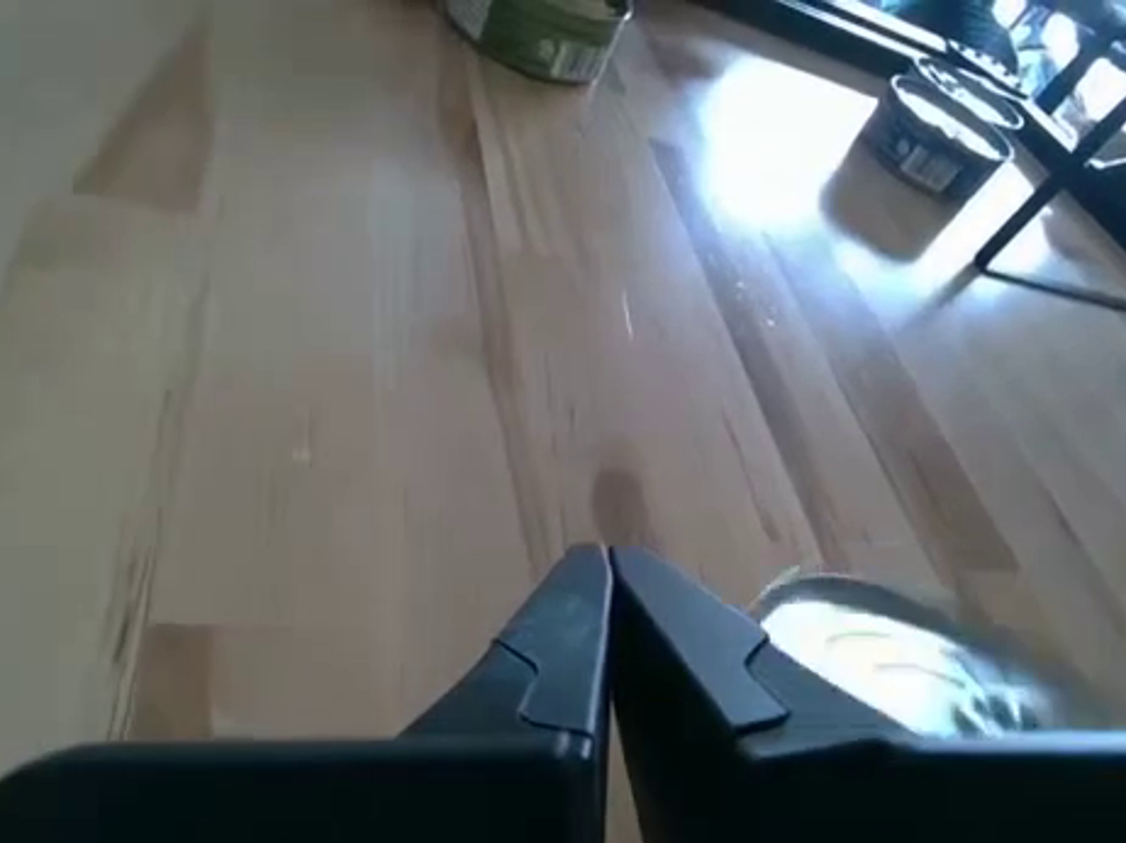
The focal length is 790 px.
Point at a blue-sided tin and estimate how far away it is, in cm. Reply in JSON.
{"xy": [929, 137], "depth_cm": 45.8}
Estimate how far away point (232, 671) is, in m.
0.148
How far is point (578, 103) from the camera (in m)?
0.369
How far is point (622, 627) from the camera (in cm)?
8.5
